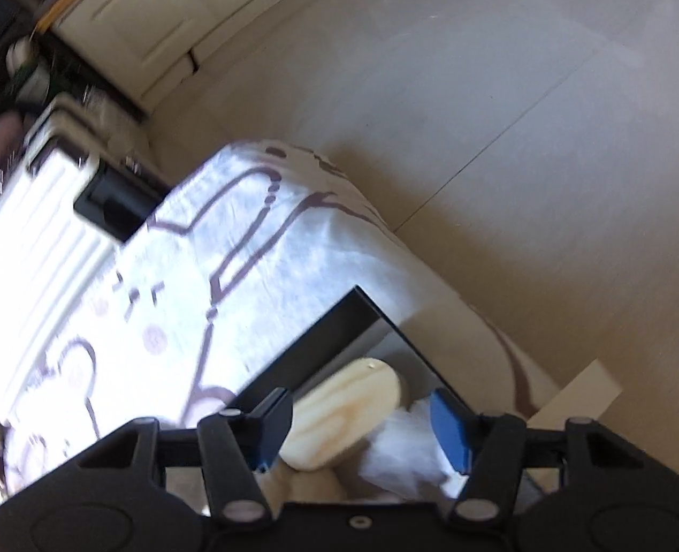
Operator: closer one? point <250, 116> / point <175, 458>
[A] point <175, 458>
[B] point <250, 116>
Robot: [A]
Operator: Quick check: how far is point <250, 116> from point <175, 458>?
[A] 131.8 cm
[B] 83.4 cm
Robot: [B]
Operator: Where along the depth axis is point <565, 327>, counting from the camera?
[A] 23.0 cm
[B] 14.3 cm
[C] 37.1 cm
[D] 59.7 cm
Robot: [C]
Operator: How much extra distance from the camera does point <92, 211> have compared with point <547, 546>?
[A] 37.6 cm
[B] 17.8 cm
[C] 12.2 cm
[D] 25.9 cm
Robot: [A]
